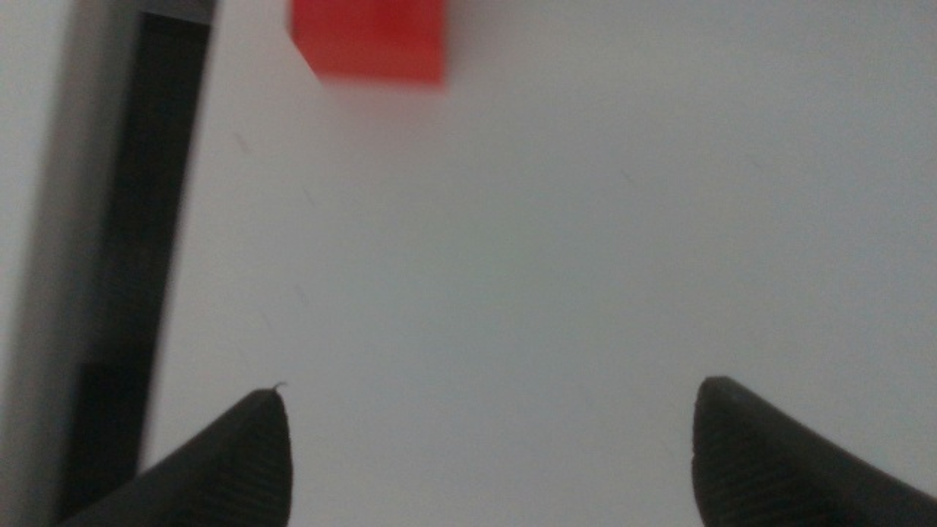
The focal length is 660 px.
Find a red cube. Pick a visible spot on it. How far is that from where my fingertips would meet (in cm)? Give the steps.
Where the fingertips would meet: pixel (496, 426), depth ≈ 11.9 cm
Red cube: pixel (371, 41), depth ≈ 22.6 cm
Ahead = object depth - fingertip depth = 22.6 - 11.9 = 10.7 cm
Right of the fingertips ≈ -3.9 cm
Down from the fingertips ≈ -10.5 cm
Straight-line distance = √(ahead² + right² + down²) = √(10.7² + (-3.9)² + (-10.5)²) = 15.5 cm
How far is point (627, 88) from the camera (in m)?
0.274
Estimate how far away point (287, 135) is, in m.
0.271
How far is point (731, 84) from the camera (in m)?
0.276
